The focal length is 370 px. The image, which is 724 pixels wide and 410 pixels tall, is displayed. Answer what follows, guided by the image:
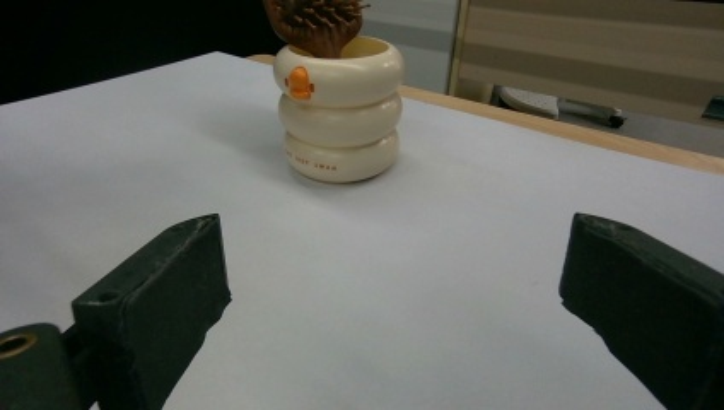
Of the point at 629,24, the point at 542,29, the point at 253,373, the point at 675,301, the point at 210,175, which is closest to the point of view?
the point at 675,301

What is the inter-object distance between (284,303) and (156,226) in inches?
4.85

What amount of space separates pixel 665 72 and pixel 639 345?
1.401m

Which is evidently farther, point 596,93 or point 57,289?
point 596,93

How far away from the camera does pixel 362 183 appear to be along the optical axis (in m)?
0.313

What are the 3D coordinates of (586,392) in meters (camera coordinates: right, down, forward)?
(0.104, 0.087, 0.171)

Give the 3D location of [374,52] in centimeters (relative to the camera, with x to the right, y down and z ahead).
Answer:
(1.1, -12.4, 30.0)

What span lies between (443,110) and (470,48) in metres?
1.123

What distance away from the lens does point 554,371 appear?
0.586 feet

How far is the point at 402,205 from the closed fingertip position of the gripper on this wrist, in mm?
177

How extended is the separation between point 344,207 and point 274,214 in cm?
5.3

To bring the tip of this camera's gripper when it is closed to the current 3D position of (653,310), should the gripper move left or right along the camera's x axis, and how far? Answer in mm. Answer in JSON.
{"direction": "right", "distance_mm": 47}

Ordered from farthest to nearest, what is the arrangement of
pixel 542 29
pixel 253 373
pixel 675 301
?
1. pixel 542 29
2. pixel 253 373
3. pixel 675 301

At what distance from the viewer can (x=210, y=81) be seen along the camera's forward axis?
524 mm

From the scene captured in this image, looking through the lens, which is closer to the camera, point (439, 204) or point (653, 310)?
point (653, 310)

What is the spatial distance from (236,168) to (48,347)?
0.949 feet

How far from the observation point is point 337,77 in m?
0.254

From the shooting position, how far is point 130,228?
26.3 centimetres

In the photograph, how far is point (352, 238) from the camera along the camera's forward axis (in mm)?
257

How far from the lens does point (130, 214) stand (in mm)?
276

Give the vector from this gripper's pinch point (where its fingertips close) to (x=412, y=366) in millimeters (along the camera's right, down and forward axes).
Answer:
(16, 73, 69)

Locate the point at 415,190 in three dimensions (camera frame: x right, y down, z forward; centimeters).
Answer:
(4.5, -1.2, 30.4)

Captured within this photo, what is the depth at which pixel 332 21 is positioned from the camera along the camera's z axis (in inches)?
11.07

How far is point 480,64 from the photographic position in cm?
141.5

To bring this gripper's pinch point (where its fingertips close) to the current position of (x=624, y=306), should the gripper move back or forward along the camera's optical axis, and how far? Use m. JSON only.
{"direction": "back", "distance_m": 0.035}

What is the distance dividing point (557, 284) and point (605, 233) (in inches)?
6.39

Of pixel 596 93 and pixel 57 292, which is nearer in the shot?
pixel 57 292
